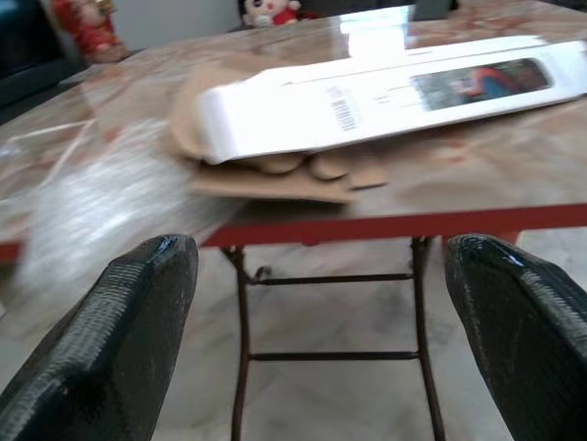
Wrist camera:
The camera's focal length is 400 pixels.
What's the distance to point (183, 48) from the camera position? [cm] Maybe 83.9 centimeters.
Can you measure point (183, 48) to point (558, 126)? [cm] 75.8 centimeters or so.
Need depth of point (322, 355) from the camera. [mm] It's roughly 856 millimeters from the lens.
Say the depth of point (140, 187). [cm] The camera is 23.0 centimeters from point (140, 187).
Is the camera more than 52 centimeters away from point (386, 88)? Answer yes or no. No.
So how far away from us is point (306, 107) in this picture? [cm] Maybe 25.0 centimeters.
